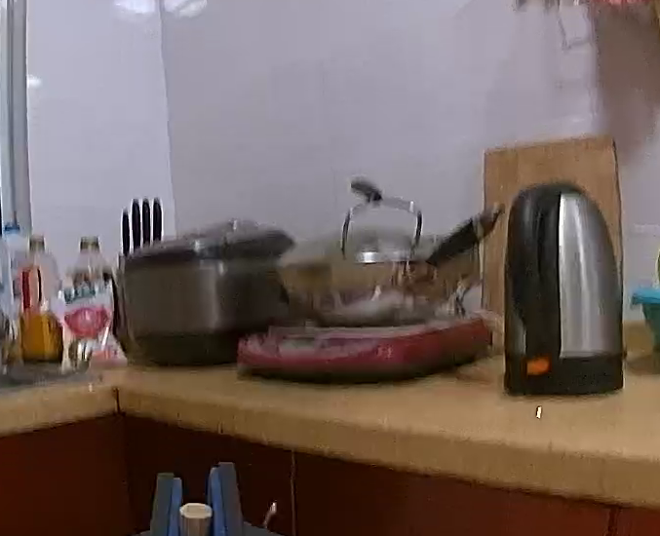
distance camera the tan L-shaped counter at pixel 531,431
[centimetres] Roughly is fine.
The depth is 50 cm.
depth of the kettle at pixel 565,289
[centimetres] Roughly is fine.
Looks like 61 cm.
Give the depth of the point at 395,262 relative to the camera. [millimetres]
Approximately 815 mm.
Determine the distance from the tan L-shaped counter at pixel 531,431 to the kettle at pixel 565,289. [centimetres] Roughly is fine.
It comes to 18 cm.
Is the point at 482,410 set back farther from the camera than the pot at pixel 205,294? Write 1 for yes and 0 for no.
0
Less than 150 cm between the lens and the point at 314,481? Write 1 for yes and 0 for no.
1
